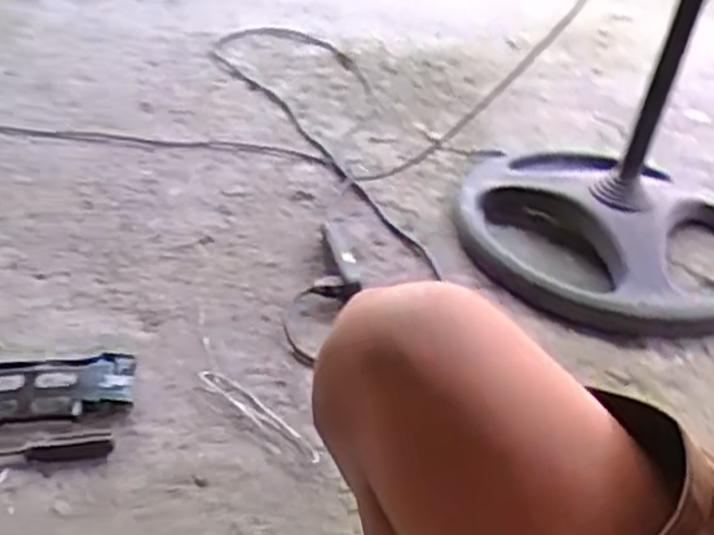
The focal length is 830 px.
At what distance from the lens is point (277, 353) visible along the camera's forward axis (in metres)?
1.014

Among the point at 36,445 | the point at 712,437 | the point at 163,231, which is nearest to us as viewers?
the point at 36,445

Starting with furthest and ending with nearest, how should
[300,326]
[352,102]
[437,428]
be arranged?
[352,102], [300,326], [437,428]

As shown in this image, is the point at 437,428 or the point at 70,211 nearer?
the point at 437,428

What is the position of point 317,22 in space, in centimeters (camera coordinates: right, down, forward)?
(-9.8, -61.1, 207.6)

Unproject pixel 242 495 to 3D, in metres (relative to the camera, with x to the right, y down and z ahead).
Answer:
(-0.114, 0.227, 0.832)

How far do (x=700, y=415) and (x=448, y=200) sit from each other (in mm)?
522

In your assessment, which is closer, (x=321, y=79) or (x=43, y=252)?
(x=43, y=252)

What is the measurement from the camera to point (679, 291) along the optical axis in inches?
45.78

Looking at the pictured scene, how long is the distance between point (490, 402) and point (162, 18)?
166.1 centimetres

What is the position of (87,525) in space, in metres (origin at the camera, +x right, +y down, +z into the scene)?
(-0.250, 0.240, 0.784)

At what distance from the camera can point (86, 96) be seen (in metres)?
1.520

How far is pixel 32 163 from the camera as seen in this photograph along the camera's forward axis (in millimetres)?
1318

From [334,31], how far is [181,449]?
4.737 feet

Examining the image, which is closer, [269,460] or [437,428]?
[437,428]

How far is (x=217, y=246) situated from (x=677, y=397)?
2.142 ft

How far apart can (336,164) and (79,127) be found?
1.441 feet

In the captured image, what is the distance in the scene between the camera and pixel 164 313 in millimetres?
1053

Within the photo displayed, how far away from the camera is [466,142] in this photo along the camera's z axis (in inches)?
57.51

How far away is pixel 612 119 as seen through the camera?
1.776m

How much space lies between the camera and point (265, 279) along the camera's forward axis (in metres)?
1.113

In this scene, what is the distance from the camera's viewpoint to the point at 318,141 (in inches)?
60.04

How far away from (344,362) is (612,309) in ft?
2.589
